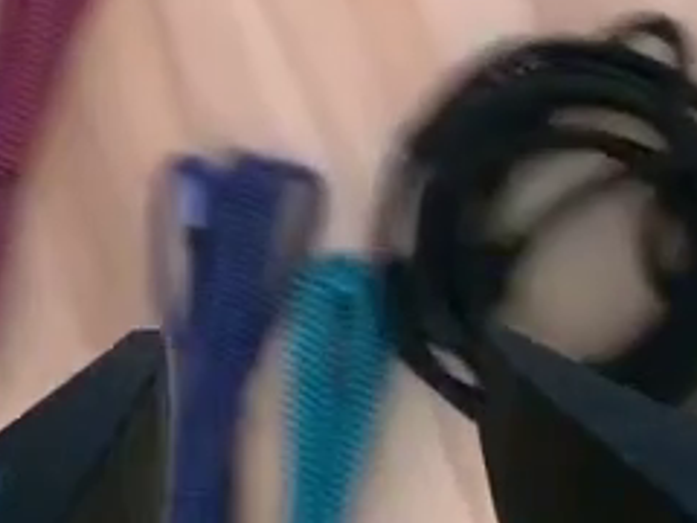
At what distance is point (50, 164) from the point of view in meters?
0.262

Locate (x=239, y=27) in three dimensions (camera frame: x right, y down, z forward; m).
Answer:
(-0.029, -0.061, 0.245)

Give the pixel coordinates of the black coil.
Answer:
[643,242]

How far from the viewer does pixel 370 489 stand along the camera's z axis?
0.775 ft

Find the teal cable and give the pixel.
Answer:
(326,387)

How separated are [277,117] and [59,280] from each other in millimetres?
79

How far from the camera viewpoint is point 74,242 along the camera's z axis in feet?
0.854

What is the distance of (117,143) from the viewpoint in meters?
0.256

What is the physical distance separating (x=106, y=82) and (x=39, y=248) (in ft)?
0.168

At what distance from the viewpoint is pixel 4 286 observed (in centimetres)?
26.7

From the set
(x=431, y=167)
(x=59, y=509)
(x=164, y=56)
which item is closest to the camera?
(x=59, y=509)

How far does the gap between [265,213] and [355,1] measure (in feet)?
0.188

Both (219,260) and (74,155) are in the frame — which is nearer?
(219,260)

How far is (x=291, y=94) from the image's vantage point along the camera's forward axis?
0.789 ft

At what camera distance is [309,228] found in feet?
0.784

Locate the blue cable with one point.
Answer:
[219,303]

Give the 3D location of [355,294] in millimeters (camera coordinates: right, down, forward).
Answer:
(1, 8, 225)

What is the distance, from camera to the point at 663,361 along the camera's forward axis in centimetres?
20.5

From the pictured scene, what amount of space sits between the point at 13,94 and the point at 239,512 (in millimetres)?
130

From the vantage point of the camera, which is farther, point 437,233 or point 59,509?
point 437,233
